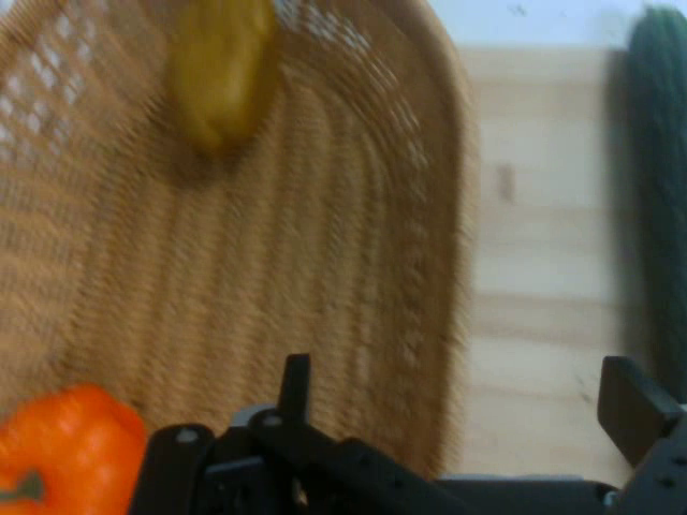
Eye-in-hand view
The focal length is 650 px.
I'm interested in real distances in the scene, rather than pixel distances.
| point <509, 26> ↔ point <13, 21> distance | 10.4 in. |
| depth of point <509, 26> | 14.8 in. |
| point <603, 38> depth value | 14.4 in. |
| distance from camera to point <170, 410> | 13.7 in. |
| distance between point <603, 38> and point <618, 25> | 0.5 in. |
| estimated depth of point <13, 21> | 12.8 in. |
